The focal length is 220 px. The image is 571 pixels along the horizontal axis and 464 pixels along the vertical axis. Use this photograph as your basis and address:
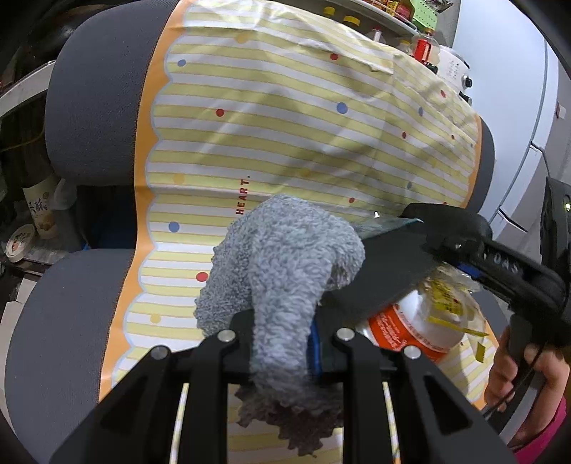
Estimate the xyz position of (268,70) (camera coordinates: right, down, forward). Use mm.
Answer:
(-18, -189, 190)

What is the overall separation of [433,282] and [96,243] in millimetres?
440

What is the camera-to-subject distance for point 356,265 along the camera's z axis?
4.21 inches

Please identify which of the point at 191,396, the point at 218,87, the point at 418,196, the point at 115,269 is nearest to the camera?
the point at 191,396

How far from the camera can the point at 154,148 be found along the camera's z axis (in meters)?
0.20

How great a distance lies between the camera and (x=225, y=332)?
0.08m

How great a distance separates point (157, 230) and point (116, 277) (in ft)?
0.28

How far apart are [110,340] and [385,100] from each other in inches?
16.35

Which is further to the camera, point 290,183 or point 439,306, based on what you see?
point 290,183

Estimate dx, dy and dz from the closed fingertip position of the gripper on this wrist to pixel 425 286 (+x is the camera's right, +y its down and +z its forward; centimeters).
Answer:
(13.0, 0.7, 3.9)

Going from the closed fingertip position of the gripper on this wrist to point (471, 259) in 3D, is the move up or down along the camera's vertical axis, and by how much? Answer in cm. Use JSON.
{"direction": "up", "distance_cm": 2.0}

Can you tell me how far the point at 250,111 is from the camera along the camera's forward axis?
0.692ft

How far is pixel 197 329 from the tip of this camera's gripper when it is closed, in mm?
118

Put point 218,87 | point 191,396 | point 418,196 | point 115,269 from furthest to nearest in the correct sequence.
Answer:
point 418,196
point 115,269
point 218,87
point 191,396

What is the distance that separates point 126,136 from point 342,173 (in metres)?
0.27

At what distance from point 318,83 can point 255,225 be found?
0.661 feet

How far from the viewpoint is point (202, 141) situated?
8.62 inches

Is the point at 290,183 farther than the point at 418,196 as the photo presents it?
No

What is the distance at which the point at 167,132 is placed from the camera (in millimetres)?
201

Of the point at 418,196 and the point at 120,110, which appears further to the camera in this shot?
the point at 418,196

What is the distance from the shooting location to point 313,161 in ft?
0.84

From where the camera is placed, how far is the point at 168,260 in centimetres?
25.1

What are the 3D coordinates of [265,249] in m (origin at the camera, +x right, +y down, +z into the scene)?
(-0.009, 0.004, 0.102)

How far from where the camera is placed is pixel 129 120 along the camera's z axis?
0.577 feet

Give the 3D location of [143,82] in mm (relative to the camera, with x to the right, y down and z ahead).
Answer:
(-158, -177, 160)

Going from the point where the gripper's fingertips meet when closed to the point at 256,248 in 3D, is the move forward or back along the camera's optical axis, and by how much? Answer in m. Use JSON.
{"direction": "back", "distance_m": 0.024}

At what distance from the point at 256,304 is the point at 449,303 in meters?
0.17
